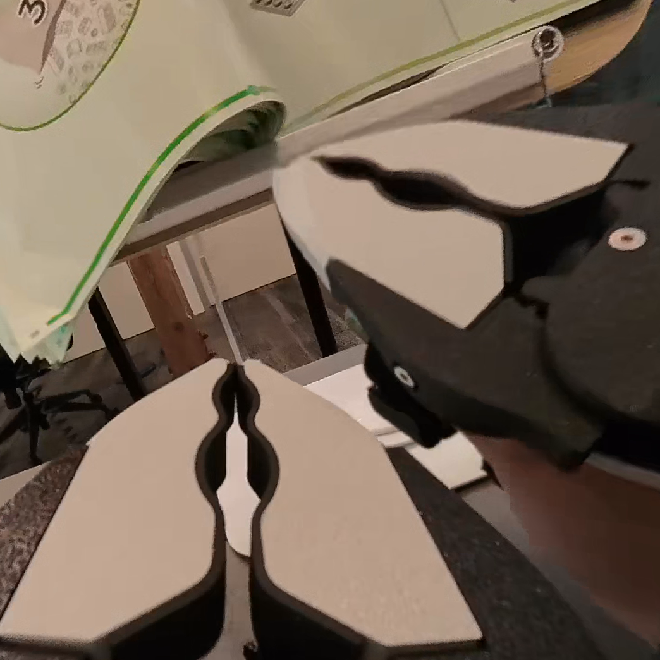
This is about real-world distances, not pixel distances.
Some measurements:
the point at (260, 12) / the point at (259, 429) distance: 0.206 m.
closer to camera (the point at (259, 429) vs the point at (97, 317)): The point at (259, 429).
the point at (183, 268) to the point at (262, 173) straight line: 3.498 m.
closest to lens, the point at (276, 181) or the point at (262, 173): The point at (276, 181).
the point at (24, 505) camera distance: 0.071 m.
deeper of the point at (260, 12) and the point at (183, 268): The point at (183, 268).
